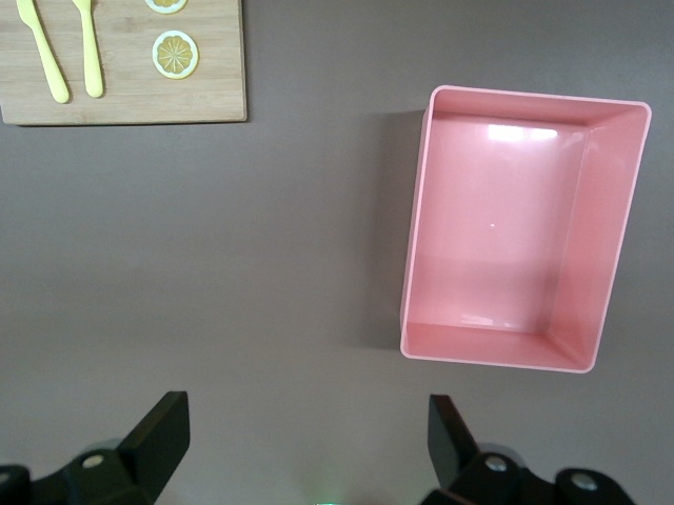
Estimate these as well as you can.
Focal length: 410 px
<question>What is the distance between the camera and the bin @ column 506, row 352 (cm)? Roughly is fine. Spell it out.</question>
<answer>Fifty-three centimetres.</answer>
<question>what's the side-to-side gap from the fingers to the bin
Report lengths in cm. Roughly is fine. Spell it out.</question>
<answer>Twenty-three centimetres right.</answer>
